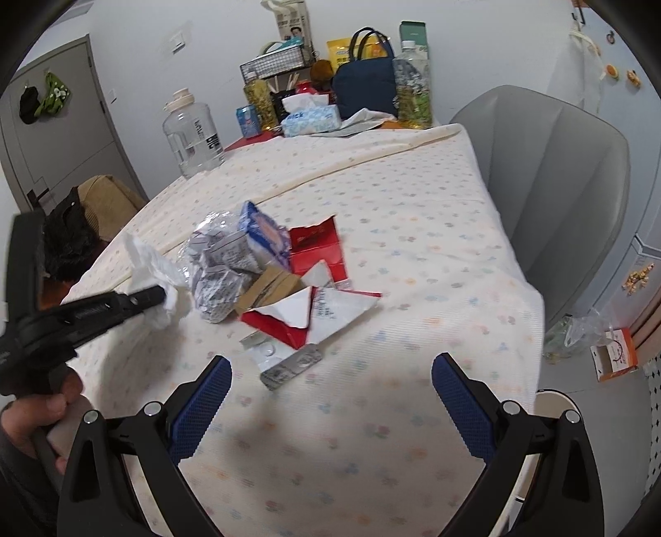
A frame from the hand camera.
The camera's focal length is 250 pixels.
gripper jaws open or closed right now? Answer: The gripper jaws are open.
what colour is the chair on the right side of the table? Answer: The chair is grey.
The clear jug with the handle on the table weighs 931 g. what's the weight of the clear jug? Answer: 931 g
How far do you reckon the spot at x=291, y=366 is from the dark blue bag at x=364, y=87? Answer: That's roughly 68.4cm.
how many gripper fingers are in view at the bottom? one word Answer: Two
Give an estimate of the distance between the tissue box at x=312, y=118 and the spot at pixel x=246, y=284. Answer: About 52.3cm.
